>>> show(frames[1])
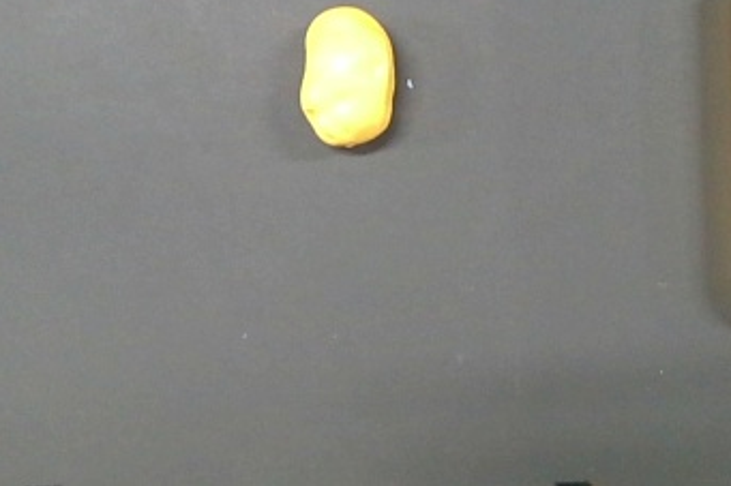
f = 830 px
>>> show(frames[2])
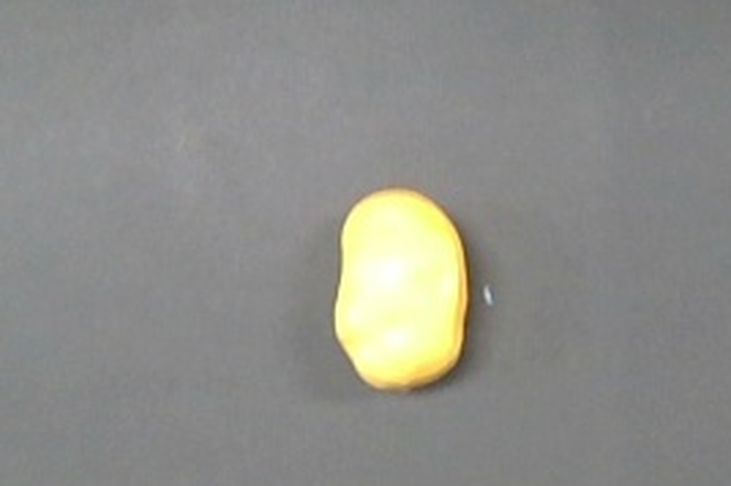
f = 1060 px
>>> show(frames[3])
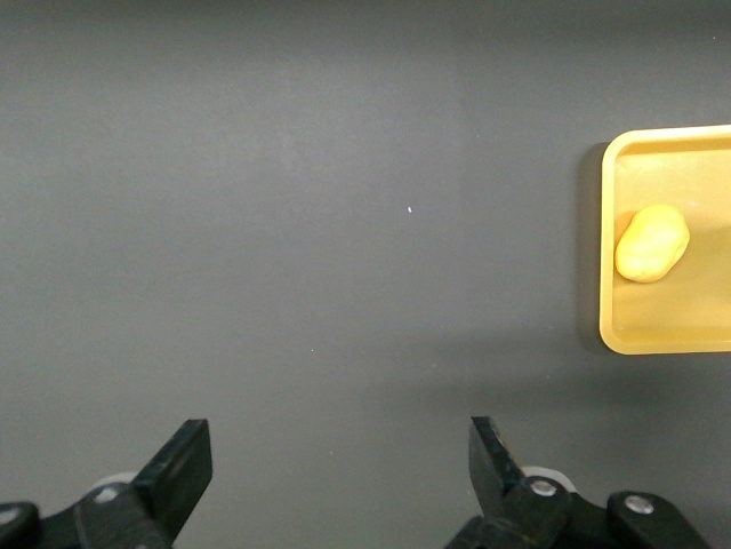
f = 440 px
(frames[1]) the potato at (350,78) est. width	6 cm
